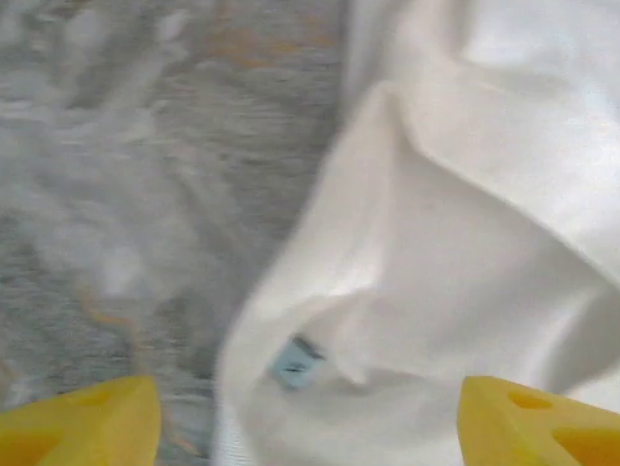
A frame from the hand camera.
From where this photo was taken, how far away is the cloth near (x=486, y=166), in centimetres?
The depth is 14.4 cm.
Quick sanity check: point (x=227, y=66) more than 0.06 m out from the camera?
yes
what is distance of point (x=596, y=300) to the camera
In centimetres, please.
Roughly 17.1 cm from the viewpoint.
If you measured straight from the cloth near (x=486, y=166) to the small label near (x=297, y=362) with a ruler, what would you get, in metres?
They're about 0.083 m apart.
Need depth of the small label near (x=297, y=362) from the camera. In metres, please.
0.158 m from the camera.
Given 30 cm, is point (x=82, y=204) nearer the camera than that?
yes
